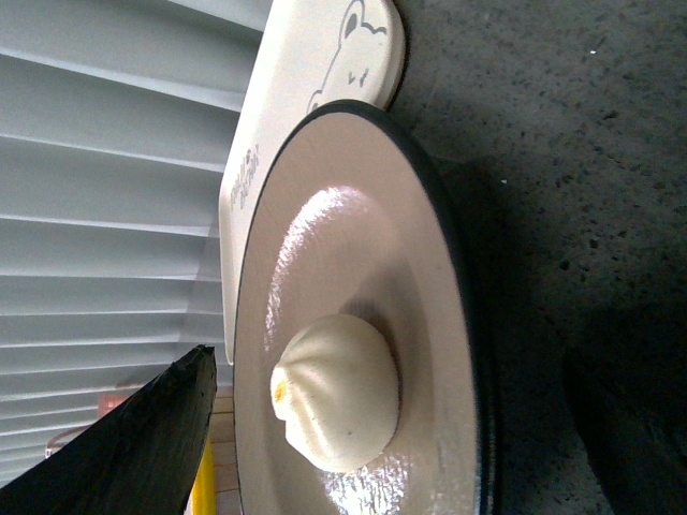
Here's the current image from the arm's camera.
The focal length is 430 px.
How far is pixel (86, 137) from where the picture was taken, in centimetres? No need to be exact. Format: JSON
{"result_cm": 54}

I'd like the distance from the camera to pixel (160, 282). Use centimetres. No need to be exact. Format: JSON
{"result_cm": 87}

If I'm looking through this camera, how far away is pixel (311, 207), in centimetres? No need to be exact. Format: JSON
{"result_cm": 21}

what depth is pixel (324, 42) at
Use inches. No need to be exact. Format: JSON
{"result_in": 12}

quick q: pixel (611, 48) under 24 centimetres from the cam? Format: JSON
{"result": true}

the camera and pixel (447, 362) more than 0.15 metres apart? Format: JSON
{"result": false}

